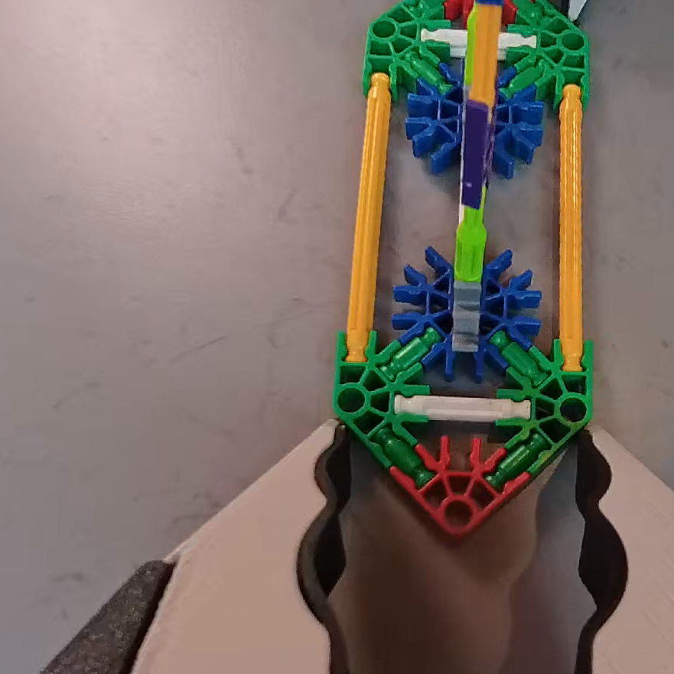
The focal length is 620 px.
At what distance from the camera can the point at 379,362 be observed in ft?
0.509

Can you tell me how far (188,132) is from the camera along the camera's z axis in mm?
206

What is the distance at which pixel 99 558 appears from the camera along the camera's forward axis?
153 millimetres

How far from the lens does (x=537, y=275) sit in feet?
0.551

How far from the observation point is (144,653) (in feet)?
0.254

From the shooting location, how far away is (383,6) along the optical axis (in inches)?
8.54

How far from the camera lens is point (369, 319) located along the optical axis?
162 millimetres

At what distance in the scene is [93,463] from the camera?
164 mm

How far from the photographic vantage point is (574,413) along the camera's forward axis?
146 millimetres
